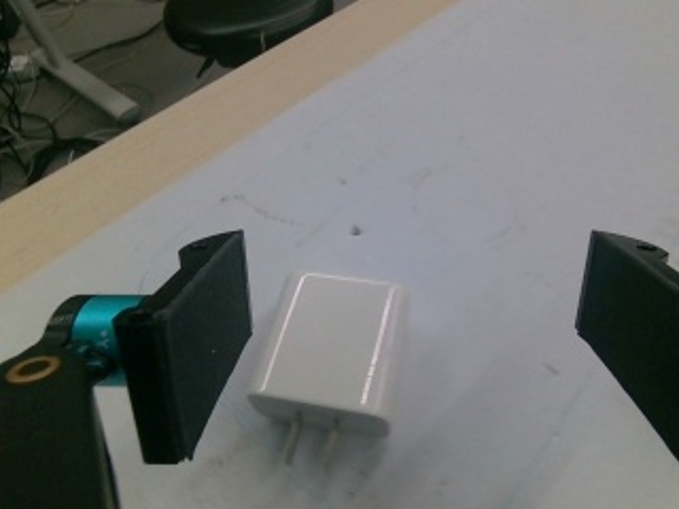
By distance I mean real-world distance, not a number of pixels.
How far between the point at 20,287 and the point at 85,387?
17.8 centimetres

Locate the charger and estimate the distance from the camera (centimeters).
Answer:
(329,353), 14.9 centimeters

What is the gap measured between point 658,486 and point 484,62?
0.245 meters

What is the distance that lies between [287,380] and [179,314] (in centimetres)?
7.5

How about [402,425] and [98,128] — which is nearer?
[402,425]

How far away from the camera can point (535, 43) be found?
29.5 centimetres

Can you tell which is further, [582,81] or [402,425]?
[582,81]

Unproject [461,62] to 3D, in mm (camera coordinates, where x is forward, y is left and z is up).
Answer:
(286, -78, 122)

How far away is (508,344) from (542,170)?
0.101 metres

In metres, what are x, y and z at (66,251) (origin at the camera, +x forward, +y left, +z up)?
(0.233, 0.133, 0.002)

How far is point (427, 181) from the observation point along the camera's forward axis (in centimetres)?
22.8

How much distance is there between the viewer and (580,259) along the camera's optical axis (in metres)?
0.194

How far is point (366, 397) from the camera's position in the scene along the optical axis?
0.139m

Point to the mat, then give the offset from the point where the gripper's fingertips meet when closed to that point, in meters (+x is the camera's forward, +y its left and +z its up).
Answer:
(561, 136), offset (0.129, -0.102, 0.070)

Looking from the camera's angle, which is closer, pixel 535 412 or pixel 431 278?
pixel 535 412

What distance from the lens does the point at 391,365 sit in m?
0.148

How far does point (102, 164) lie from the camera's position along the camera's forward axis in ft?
0.898

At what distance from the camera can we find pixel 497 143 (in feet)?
0.790

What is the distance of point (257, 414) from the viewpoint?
0.167m
